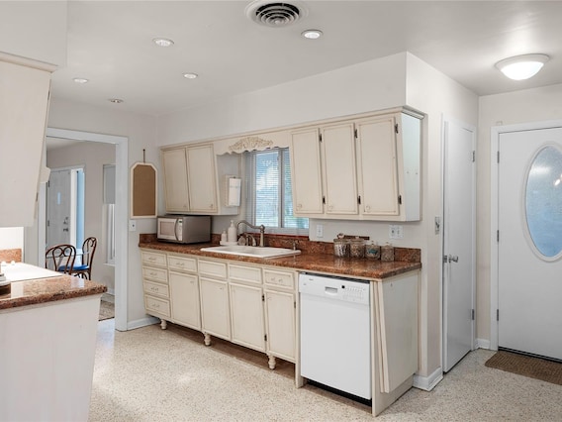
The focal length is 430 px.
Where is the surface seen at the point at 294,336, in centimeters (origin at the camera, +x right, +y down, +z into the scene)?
(10, 97, 329)

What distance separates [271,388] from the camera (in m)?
3.16

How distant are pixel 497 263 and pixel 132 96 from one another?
3831 mm

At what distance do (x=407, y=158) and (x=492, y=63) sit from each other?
3.21ft

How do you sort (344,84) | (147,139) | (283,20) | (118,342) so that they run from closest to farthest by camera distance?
(283,20), (344,84), (118,342), (147,139)

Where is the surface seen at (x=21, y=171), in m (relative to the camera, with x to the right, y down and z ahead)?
(-1.22, -0.18, 1.99)

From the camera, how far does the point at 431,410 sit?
2855 mm

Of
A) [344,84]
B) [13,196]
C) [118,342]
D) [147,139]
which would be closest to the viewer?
[13,196]

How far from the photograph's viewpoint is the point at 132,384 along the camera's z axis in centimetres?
320

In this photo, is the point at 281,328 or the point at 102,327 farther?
the point at 102,327

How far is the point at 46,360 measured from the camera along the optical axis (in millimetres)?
2058

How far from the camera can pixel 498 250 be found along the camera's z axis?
4.00 m

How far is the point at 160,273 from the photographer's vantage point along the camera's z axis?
4.61 meters

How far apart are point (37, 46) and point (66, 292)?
3.86ft

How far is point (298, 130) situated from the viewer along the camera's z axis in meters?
3.60

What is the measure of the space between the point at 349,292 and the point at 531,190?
7.19 ft

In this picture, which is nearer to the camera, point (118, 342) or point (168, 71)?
point (168, 71)

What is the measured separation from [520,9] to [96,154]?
597cm

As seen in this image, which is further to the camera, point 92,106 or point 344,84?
point 92,106

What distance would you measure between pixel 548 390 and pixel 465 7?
2745mm

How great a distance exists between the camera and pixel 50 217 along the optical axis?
7.92 m

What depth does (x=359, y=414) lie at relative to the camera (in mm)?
2778

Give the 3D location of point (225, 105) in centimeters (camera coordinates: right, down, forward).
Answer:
(-56, -106, 426)
